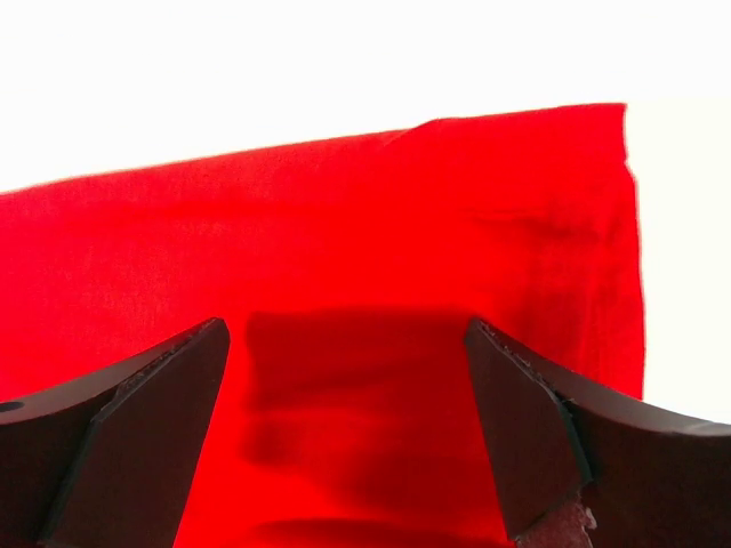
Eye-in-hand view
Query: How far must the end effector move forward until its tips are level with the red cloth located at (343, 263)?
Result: 1.5 cm.
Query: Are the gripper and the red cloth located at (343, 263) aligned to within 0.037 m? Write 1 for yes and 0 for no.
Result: 1
